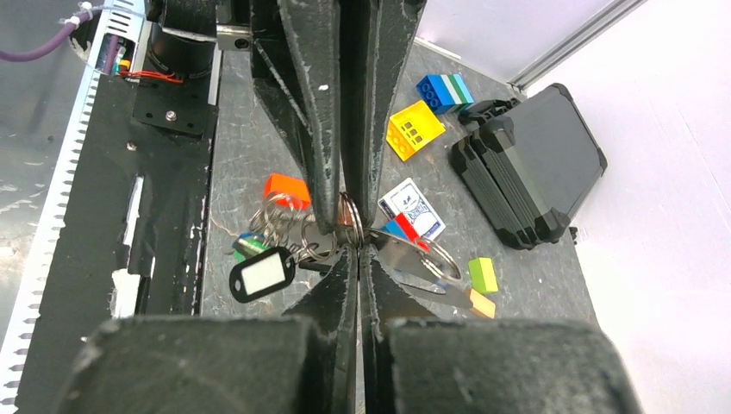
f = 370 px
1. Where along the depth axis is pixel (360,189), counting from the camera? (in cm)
Looks like 13.8 centimeters.
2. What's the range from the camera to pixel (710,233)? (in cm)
The depth is 60.5 centimeters.
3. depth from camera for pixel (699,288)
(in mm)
Looks like 607 millimeters.
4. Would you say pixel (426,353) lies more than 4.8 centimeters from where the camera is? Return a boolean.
False
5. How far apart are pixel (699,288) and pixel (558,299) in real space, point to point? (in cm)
The distance is about 21.5 centimeters.
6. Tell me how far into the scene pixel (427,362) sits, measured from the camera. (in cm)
Around 3.2 centimeters.
